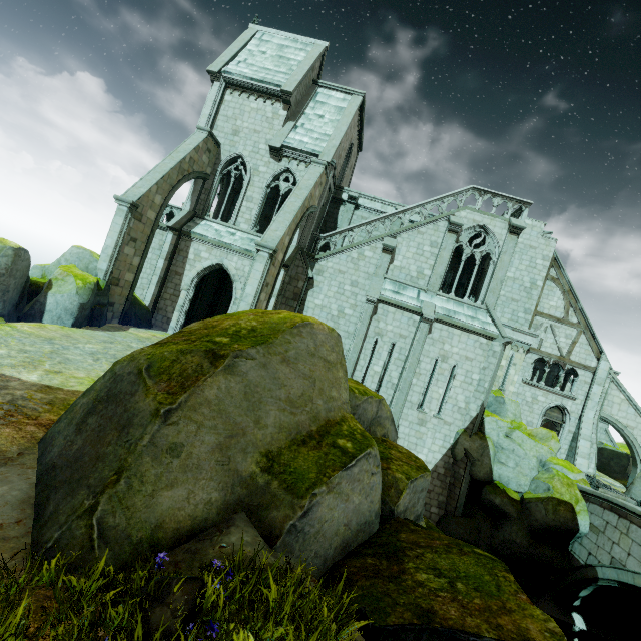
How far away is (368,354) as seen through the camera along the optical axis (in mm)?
17812

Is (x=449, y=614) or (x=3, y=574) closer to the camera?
(x=3, y=574)

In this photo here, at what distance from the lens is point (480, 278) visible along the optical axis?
20.8 metres

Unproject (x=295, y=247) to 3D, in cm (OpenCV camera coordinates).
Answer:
(-141, -417, 1842)

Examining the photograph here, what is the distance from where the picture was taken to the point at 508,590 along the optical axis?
14.2 ft

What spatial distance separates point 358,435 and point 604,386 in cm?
2228

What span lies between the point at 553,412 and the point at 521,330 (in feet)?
20.0

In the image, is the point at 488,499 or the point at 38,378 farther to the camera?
the point at 488,499

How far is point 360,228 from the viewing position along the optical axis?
62.8 feet

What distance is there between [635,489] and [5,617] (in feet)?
76.9

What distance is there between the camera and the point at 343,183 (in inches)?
1013

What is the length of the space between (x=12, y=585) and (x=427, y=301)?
57.7 ft

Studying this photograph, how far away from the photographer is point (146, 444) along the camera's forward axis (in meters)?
4.10

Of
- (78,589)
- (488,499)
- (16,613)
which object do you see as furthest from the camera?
(488,499)

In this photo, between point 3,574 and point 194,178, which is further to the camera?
point 194,178

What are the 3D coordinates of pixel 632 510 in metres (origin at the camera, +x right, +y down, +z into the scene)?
(11.20, 6.81, 11.51)

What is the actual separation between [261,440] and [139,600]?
248 centimetres

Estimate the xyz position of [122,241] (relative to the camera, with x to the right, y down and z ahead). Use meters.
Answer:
(-9.09, -3.61, 14.73)

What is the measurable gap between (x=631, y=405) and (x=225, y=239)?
26.9 meters

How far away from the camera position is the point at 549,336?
20.9 meters

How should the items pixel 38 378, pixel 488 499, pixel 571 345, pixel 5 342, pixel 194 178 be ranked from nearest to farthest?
1. pixel 38 378
2. pixel 5 342
3. pixel 488 499
4. pixel 194 178
5. pixel 571 345

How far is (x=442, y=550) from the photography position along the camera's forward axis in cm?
532

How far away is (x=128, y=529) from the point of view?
11.8 feet
